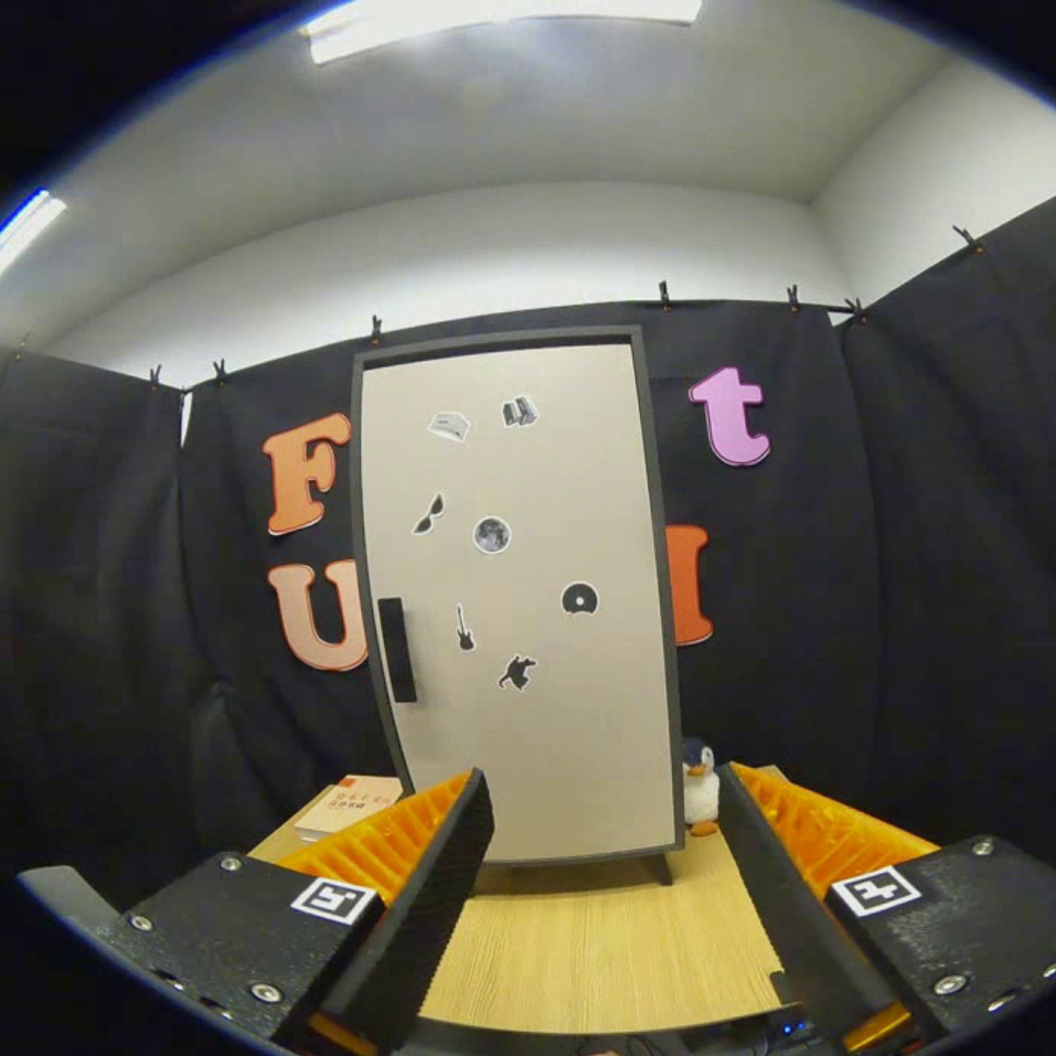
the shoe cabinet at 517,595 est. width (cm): 31.0
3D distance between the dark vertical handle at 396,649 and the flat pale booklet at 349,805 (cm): 54.2
